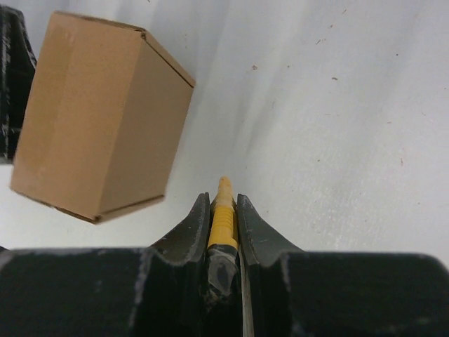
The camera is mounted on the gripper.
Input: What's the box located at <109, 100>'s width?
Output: 0.113 meters
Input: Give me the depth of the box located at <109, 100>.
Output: 0.150 meters
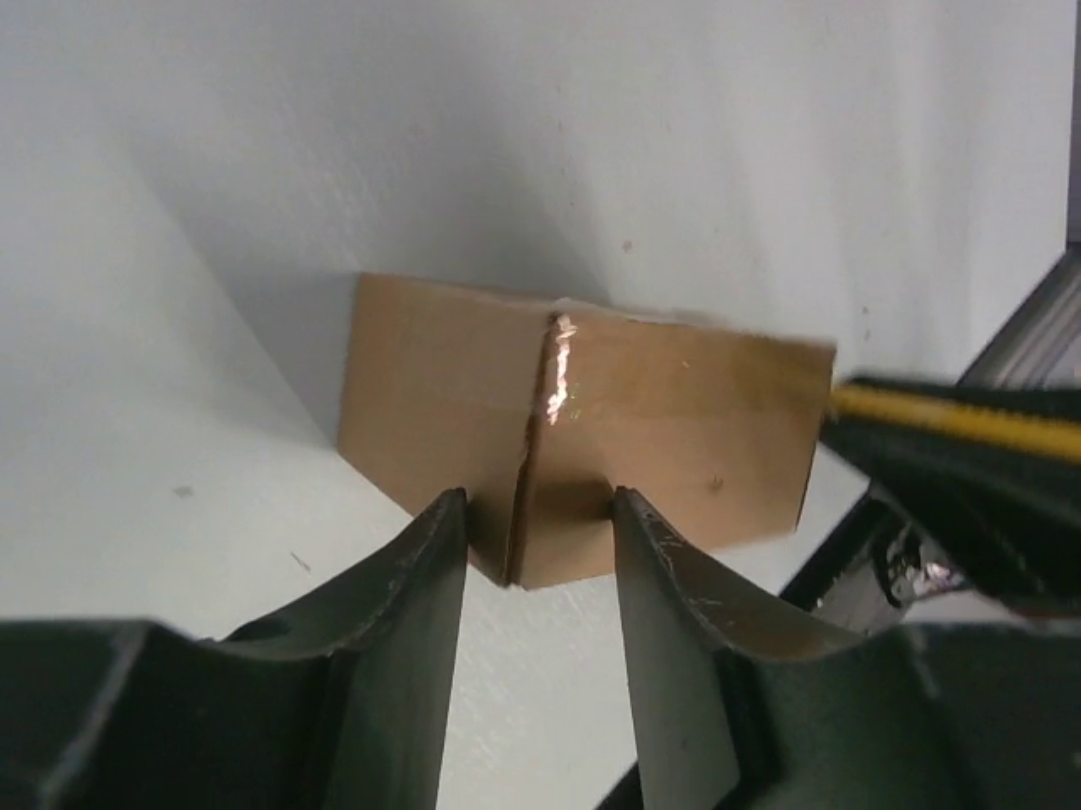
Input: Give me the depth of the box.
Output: 0.136 meters
